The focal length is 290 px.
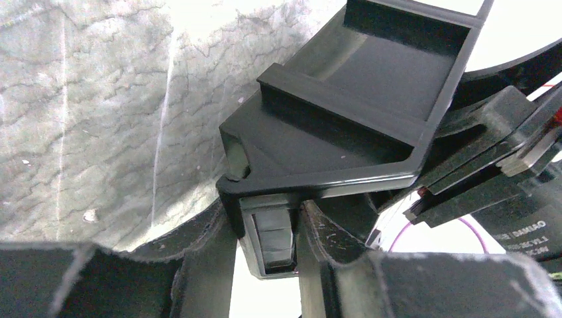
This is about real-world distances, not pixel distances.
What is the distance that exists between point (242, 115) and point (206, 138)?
0.030 metres

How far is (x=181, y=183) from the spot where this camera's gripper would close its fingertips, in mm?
48

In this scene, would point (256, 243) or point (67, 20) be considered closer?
point (67, 20)

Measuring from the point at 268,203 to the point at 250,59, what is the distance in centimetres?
9.6

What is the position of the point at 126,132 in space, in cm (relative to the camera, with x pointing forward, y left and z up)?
(12.6, 6.8, 1.3)

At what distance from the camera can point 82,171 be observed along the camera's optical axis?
0.379 feet

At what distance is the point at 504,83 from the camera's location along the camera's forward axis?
15.1cm

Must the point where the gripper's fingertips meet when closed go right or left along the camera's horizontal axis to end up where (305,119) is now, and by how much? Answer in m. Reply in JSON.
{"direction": "right", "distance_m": 0.018}

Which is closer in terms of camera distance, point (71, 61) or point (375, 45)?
point (71, 61)

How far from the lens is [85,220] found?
4.74 inches

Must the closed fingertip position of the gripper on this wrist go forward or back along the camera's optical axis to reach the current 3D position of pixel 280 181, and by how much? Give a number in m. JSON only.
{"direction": "back", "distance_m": 0.036}

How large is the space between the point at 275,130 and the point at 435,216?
4.01 inches

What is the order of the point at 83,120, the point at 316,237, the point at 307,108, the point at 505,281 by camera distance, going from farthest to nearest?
1. the point at 307,108
2. the point at 83,120
3. the point at 316,237
4. the point at 505,281

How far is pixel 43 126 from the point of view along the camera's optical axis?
102 mm

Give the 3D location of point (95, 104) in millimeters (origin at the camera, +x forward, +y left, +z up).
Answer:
(114, 74, 23)

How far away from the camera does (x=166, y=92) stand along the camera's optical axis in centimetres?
13.6

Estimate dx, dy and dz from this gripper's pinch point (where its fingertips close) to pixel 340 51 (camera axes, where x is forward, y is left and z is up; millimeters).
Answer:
(10, -40, 79)

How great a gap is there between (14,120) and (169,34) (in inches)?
2.71

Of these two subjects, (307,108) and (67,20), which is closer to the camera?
(67,20)

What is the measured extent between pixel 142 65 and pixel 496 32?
19.91 inches

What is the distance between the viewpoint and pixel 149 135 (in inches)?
5.28

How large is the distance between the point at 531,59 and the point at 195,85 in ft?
0.548

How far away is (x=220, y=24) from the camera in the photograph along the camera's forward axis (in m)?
0.151

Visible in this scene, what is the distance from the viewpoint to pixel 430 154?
0.443 ft

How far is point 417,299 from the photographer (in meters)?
0.030

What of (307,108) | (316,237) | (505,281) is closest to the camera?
(505,281)

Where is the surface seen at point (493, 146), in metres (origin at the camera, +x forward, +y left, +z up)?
(0.103, -0.077, 0.005)
